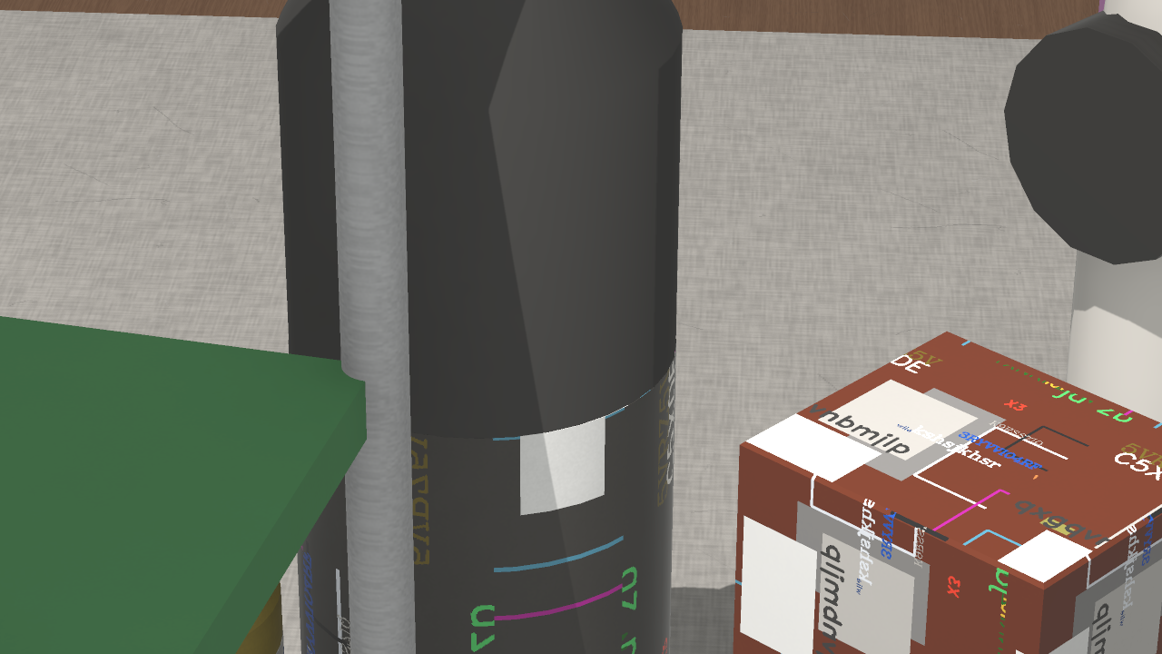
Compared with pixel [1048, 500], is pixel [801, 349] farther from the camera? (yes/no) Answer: yes
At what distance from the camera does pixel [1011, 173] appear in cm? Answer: 120.4 centimeters
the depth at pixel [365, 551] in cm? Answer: 71.0 centimeters
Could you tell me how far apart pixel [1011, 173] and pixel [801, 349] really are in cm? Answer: 15.3 centimeters
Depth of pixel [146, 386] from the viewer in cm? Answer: 68.8 centimeters
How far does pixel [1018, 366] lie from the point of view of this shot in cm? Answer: 67.1 centimeters
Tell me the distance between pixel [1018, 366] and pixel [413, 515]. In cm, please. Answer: 14.7 centimeters
